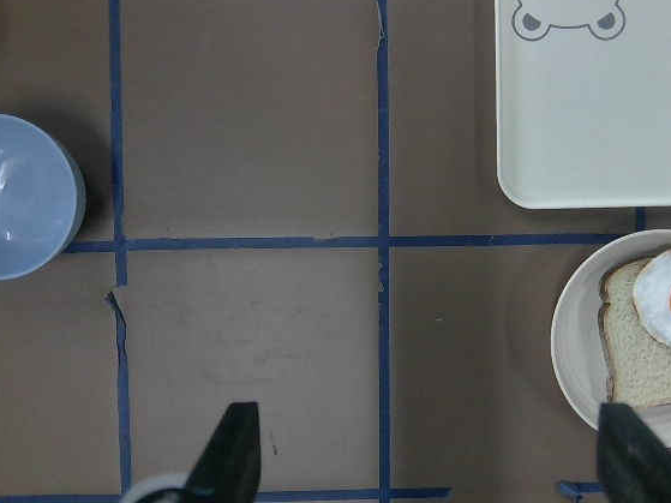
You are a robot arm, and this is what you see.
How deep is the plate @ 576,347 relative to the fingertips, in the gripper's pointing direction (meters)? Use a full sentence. Counting only the direction the gripper points, the plate @ 576,347 is ahead of the jaw tips by 0.344 m.
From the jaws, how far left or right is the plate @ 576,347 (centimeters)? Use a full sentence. The side-to-side move that centers the gripper on the plate @ 576,347 is 16.5 cm to the right.
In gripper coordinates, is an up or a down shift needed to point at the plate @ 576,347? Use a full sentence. In gripper coordinates, the vertical direction toward the plate @ 576,347 is down.
